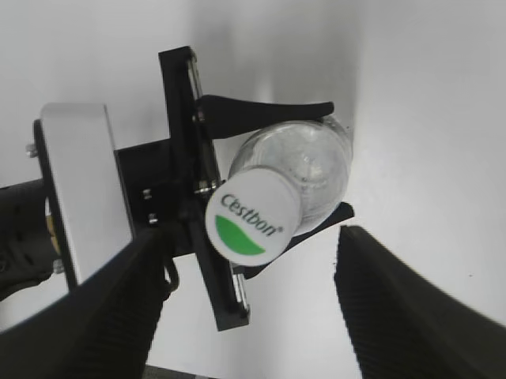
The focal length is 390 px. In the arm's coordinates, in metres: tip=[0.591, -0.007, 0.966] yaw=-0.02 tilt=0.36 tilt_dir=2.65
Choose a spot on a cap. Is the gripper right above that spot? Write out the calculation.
Cap: pixel (251, 223)
Where the gripper would land: (262, 239)
Gap right in the picture ≈ -0.004 m
Gap up in the picture ≈ 0.005 m
Picture right, in the arm's axes = (cos(yaw), sin(yaw)) = (cos(-0.02), sin(-0.02)) = (1.000, -0.020)
Picture up, in the arm's axes = (-sin(yaw), cos(yaw)) = (0.020, 1.000)
Move = gap right × picture right + gap up × picture up = -0.004 × (1.000, -0.020) + 0.005 × (0.020, 1.000) = (-0.004, 0.005) m
Goal = tip + move = (0.591, -0.007) + (-0.004, 0.005) = (0.587, -0.002) m
Distance to move = √((-0.004)² + 0.005²) = 0.006 m
Lined up (within 0.02 m)? 0.006 < 0.02, so yes
